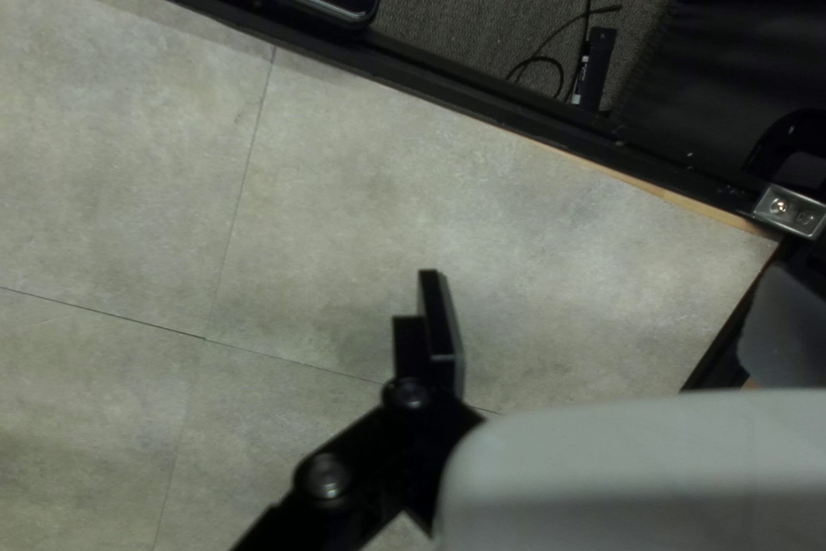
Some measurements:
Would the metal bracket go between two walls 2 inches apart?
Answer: yes
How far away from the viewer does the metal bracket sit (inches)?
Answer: 11.9 inches
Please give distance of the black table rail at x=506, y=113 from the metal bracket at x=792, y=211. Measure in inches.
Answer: 6.7 inches
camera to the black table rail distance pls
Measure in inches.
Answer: 10.9 inches
